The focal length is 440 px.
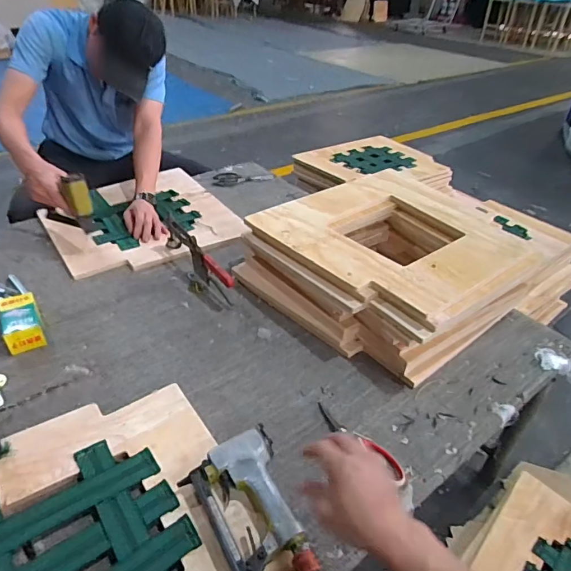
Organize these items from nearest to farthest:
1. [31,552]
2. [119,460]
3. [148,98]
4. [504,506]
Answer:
[31,552] < [119,460] < [504,506] < [148,98]

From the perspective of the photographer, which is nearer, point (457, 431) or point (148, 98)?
point (457, 431)

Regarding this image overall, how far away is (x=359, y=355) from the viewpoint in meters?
0.86

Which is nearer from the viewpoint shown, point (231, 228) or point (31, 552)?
point (31, 552)

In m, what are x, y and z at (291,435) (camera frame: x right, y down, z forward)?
(0.010, 0.246, 0.723)

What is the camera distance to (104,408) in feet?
2.46

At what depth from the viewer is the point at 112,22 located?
108.7 centimetres

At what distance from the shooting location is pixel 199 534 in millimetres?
585

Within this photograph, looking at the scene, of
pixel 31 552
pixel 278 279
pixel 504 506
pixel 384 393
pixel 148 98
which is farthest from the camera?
pixel 148 98

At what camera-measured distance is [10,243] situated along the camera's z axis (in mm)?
1166

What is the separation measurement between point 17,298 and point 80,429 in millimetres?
353

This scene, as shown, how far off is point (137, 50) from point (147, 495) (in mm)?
1031

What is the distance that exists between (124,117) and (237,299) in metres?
0.83

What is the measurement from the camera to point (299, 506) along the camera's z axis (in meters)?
0.65

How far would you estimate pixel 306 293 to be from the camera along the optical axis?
90.7 cm

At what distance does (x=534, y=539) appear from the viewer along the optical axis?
103.5cm

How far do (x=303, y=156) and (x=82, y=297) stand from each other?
1.14 meters

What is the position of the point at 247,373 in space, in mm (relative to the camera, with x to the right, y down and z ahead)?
(-70, 166, 833)

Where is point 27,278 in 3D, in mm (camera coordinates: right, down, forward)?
(-605, -16, 1045)

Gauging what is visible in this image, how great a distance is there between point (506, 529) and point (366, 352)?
0.62 meters

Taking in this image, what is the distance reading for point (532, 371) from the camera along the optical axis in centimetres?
83.9

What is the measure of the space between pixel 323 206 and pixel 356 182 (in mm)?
140
